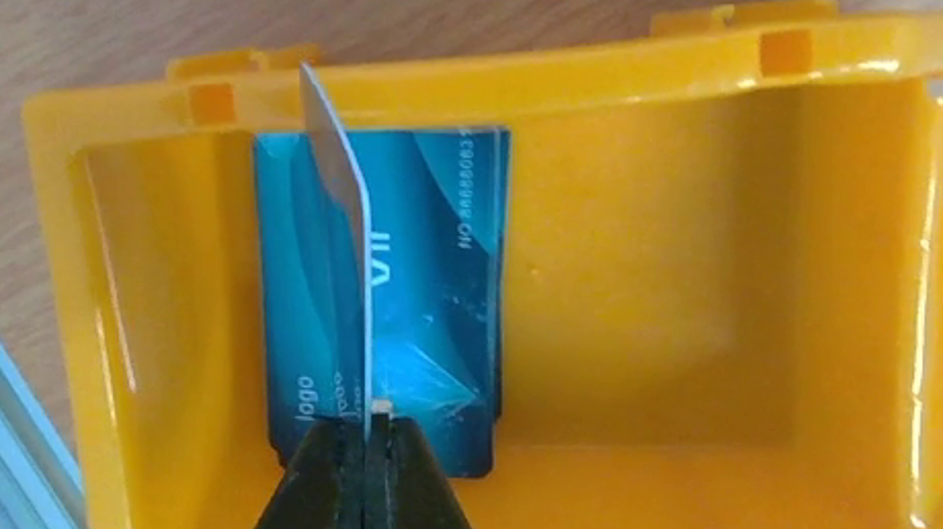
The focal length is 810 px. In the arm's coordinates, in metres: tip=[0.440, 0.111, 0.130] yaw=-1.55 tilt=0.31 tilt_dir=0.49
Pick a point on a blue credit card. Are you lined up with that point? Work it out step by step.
Blue credit card: at (435, 183)
Where the gripper would land: (424, 254)
Error right in the picture ≈ 0.001 m
Error up in the picture ≈ 0.016 m
Picture right, in the arm's axes = (cos(yaw), sin(yaw)) = (cos(-1.55), sin(-1.55)) = (0.021, -1.000)
Picture up, in the arm's axes = (-sin(yaw), cos(yaw)) = (1.000, 0.021)
Move = error right · picture right + error up · picture up = 0.001 · (0.021, -1.000) + 0.016 · (1.000, 0.021) = (0.016, -0.001) m
Goal = tip + move = (0.440, 0.111) + (0.016, -0.001) = (0.456, 0.110) m
Length of the move = √(0.016² + (-0.001)²) = 0.016 m
Lined up (within 0.02 m)? 0.016 < 0.02, so yes
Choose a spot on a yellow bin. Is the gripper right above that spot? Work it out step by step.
Yellow bin: at (726, 489)
Where the gripper would land: (424, 254)
Error right in the picture ≈ 0.072 m
Error up in the picture ≈ -0.057 m
Picture right, in the arm's axes = (cos(yaw), sin(yaw)) = (cos(-1.55), sin(-1.55)) = (0.021, -1.000)
Picture up, in the arm's axes = (-sin(yaw), cos(yaw)) = (1.000, 0.021)
Move = error right · picture right + error up · picture up = 0.072 · (0.021, -1.000) + (-0.057) · (1.000, 0.021) = (-0.055, -0.073) m
Goal = tip + move = (0.440, 0.111) + (-0.055, -0.073) = (0.385, 0.038) m
Length of the move = √((-0.055)² + (-0.073)²) = 0.091 m
Lined up (within 0.02 m)? 0.091 ≥ 0.02, so no
